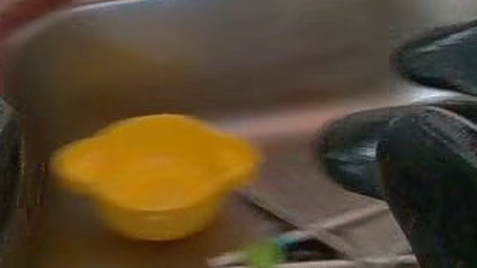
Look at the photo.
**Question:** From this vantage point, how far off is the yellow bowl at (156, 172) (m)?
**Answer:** around 0.436 metres

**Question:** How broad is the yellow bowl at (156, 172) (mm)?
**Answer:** around 109 millimetres

